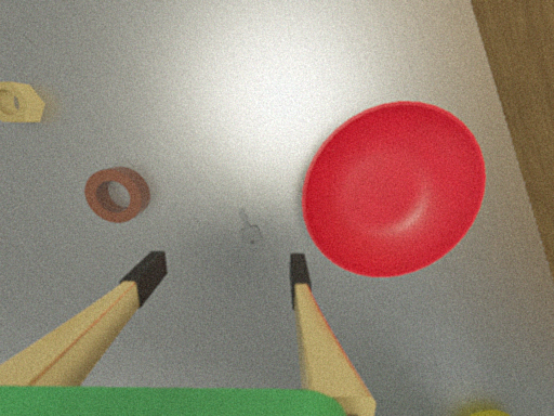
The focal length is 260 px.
What distance is the key at pixel <249, 231> from the camera at? Roughly is fine.
27 centimeters.
Is the nut at pixel <26, 100> in excess of 9 centimeters from the lens?
Yes.
What's the distance to the bowl at pixel <393, 189> from the camera position? Roughly is fine.
Somewhere near 26 centimeters.
Distance between the point at <152, 196> and the nut at pixel <26, 100> please
Roughly is fine.
roughly 13 centimeters
Camera distance of the point at <152, 196>? Roughly is fine.
That's 27 centimeters.
camera to the point at <392, 300> longer than camera to the point at <40, 128>?
Yes.
How much extra distance from the camera does the point at <412, 303> have compared with the point at <14, 102>? Roughly is fine.
About 7 centimeters further away.
Guess how far the point at <359, 254> is from the lens. Roughly is fine.
I'd estimate 26 centimeters.
